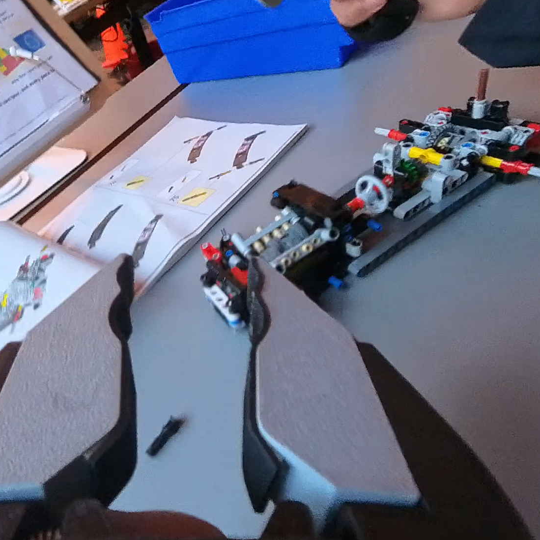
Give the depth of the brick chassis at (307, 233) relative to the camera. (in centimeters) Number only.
26.5

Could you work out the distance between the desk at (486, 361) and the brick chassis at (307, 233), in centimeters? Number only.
11.6

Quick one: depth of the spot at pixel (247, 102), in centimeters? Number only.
51.7

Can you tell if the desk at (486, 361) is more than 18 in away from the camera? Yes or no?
no

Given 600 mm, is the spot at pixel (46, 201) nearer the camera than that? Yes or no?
yes

